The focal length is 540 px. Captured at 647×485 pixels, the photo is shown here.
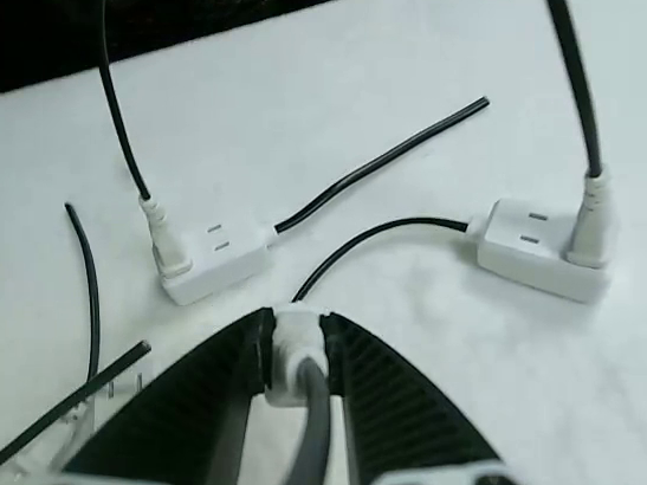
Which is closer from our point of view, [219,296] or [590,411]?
[590,411]

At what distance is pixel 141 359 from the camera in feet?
0.77

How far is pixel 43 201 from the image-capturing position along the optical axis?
0.30 metres

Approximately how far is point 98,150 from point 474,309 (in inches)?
9.18

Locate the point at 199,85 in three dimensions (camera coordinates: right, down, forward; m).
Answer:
(-0.078, -0.098, 0.335)

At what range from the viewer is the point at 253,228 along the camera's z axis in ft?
0.83

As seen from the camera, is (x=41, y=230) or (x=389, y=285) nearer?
(x=389, y=285)

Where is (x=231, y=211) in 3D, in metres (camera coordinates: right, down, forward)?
(-0.047, -0.016, 0.271)

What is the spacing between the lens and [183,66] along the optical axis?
34.9cm

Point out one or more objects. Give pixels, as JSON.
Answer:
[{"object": "white plug", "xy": [295, 350]}]

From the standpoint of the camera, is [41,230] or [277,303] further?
[41,230]

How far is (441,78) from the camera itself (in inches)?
11.83

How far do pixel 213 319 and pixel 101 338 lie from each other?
0.05 metres

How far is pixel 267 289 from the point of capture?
0.795 feet

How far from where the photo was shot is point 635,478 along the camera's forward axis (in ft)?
0.58

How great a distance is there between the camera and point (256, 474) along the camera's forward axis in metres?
0.20

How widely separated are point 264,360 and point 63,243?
20.2 cm

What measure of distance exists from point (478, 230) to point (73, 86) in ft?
0.93
